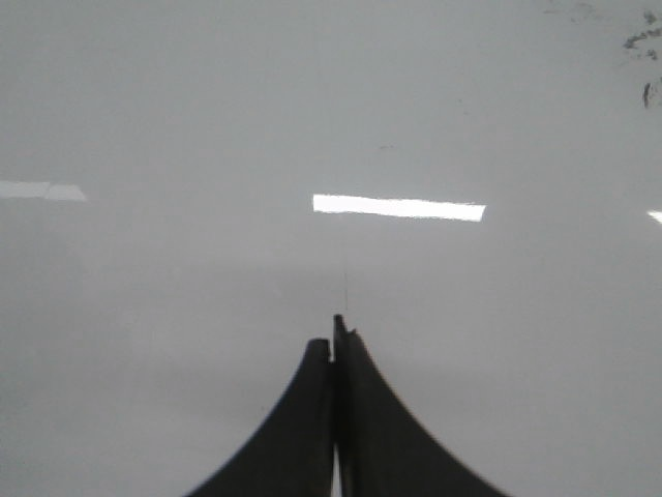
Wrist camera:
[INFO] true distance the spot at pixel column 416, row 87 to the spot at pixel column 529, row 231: 11.2 cm.
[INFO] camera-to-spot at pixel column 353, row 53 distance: 32.0 cm.
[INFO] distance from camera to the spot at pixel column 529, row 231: 31.0 cm.
